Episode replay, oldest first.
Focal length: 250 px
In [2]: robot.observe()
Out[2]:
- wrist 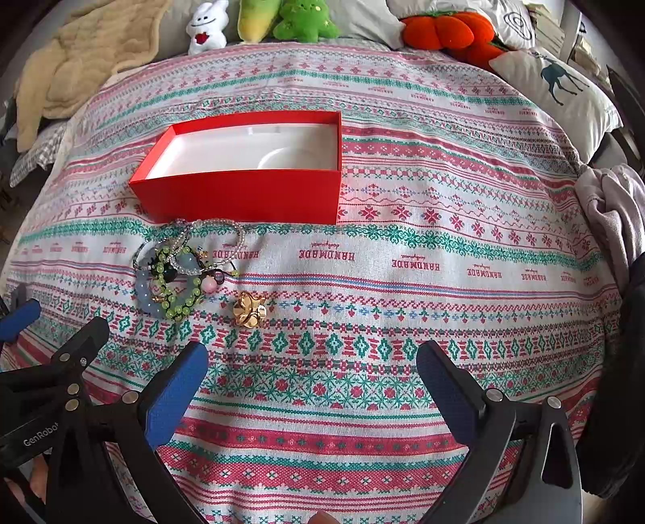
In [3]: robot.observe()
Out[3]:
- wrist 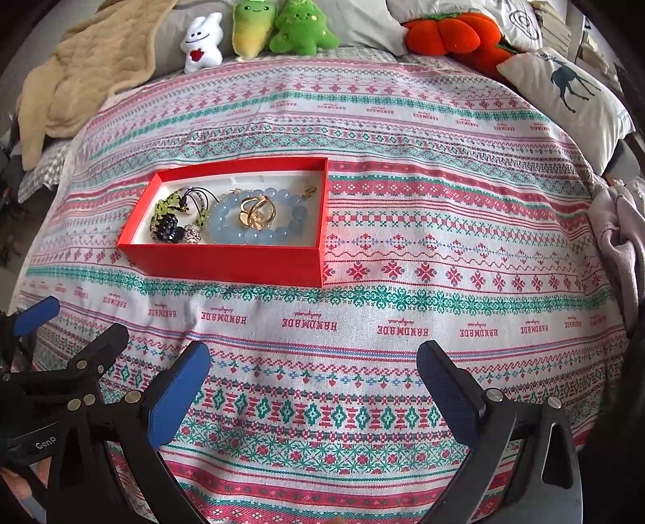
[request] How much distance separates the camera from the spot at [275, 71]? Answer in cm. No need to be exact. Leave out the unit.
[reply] 33
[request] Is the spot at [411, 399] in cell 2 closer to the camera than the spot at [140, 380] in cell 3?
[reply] yes
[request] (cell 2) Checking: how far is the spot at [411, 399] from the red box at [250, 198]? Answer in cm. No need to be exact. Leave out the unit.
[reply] 18
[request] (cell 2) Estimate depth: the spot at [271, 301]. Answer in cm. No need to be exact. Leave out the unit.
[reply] 18
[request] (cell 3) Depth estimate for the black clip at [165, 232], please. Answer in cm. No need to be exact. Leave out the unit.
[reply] 17
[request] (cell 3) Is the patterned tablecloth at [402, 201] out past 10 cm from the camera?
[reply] yes
